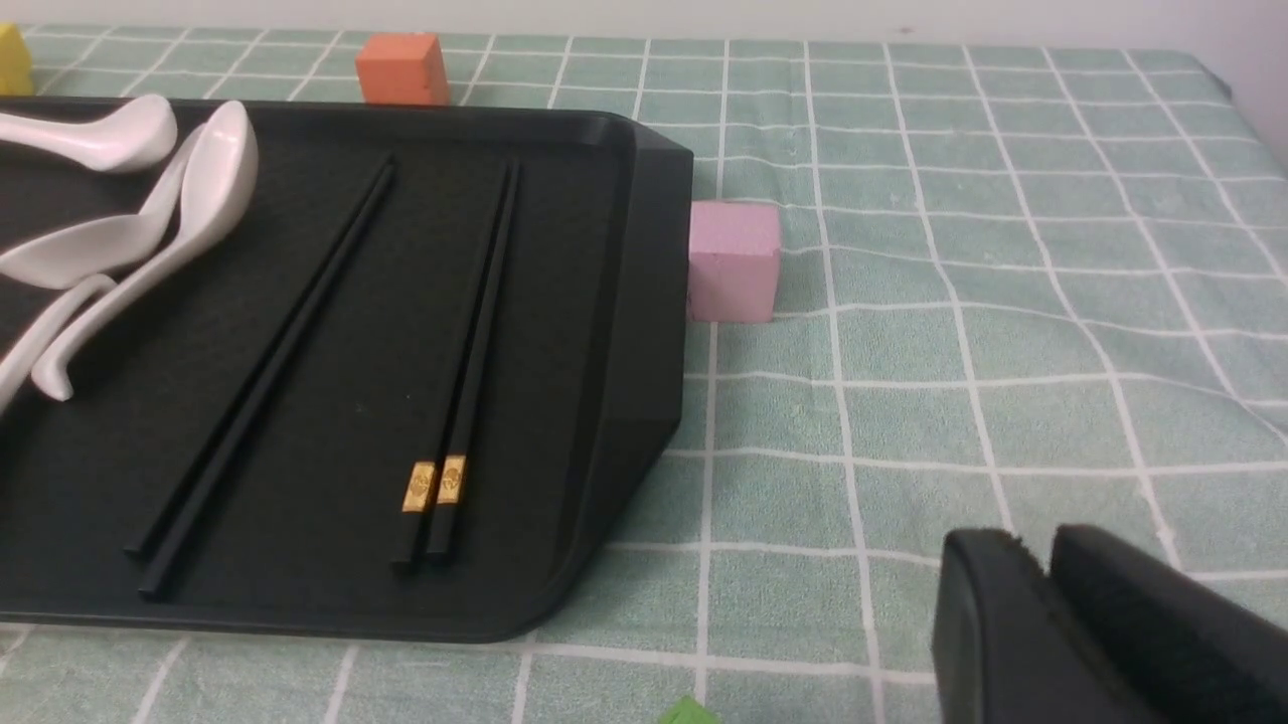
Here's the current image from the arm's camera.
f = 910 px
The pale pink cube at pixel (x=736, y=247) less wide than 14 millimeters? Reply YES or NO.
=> NO
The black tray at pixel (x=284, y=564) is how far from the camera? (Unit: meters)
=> Approximately 0.271 meters
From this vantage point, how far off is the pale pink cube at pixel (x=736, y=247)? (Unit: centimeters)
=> Approximately 34.4 centimeters
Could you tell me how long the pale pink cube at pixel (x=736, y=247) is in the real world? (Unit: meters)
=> Approximately 0.048 meters
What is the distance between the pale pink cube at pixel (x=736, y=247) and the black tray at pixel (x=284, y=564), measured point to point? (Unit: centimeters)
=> Approximately 19.0 centimeters
